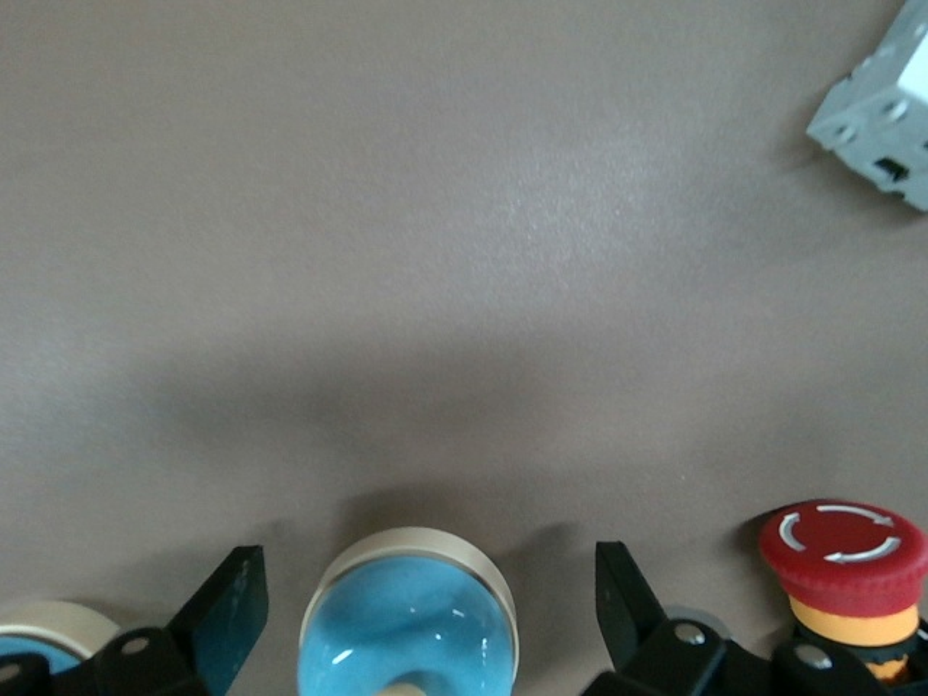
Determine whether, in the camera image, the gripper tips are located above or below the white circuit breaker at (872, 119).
In the camera image, the gripper tips are below the white circuit breaker at (872, 119).

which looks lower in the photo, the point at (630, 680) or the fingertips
In the photo, the point at (630, 680) appears lower than the fingertips.

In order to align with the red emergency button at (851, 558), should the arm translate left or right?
Should be right.

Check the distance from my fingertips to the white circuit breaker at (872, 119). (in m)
Approximately 0.163 metres.

